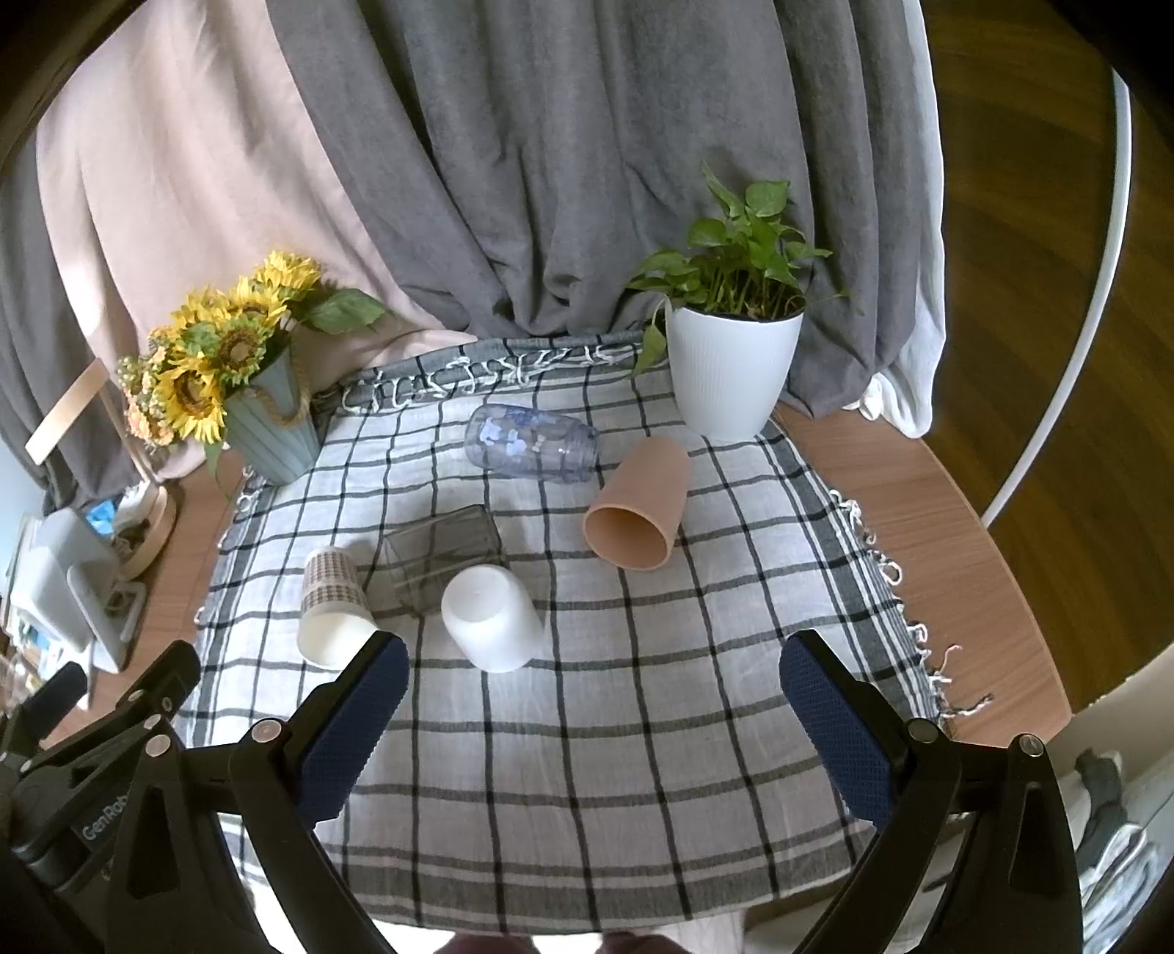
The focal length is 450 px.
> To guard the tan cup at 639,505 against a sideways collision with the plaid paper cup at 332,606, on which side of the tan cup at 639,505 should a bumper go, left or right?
left
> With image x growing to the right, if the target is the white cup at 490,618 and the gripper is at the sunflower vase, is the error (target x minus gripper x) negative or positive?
positive
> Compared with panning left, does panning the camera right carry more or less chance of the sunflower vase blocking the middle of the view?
less
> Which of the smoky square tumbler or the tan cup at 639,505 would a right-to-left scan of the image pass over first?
the tan cup
